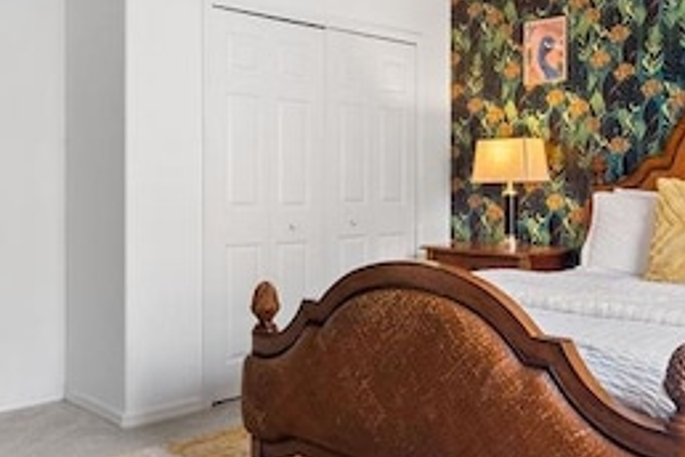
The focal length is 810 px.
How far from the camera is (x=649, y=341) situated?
2.19 meters

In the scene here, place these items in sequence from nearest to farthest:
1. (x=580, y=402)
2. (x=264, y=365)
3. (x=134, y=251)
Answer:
(x=580, y=402)
(x=264, y=365)
(x=134, y=251)

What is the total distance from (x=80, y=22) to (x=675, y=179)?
2.98 meters

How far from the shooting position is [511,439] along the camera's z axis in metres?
2.01

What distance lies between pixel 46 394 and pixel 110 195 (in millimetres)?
1121

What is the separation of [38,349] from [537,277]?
251 centimetres

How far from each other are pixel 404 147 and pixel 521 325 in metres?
3.05

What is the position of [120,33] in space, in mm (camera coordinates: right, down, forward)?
(-976, -891, 3787)

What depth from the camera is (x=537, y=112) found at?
4610 mm

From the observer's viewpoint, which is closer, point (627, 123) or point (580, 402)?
point (580, 402)

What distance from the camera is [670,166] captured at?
3.80 metres

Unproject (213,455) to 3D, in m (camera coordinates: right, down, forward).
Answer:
(-0.49, 0.89, 3.39)

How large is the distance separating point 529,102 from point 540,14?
20.3 inches

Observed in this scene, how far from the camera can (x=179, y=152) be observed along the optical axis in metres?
3.97

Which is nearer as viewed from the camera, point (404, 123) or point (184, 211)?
point (184, 211)

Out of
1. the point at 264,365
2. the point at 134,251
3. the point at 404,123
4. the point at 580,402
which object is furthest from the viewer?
the point at 404,123

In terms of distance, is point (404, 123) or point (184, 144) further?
point (404, 123)

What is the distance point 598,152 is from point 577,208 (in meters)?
0.35

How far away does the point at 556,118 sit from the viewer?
14.8 feet

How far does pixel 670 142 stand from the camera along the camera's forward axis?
3.82 m

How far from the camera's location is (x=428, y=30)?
5.05 metres

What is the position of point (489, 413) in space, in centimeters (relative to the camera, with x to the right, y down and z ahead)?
(38, 47, 206)

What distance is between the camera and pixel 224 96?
4.12m
